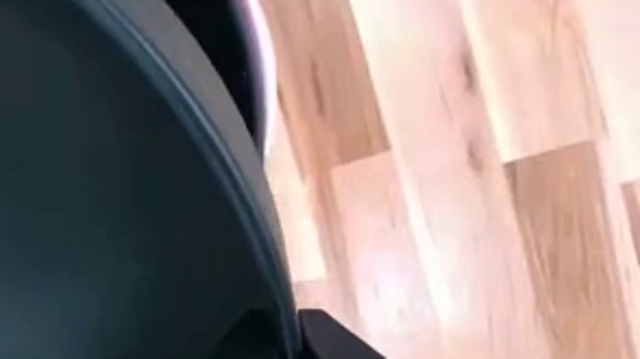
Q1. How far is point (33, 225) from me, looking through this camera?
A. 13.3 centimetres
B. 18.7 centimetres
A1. A

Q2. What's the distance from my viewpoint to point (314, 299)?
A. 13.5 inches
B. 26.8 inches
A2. A

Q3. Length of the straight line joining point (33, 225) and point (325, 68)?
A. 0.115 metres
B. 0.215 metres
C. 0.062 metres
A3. B

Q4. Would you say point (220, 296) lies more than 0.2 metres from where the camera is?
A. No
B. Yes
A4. A

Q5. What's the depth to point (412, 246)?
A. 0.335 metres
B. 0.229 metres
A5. A

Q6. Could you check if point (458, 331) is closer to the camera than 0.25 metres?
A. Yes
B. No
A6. B

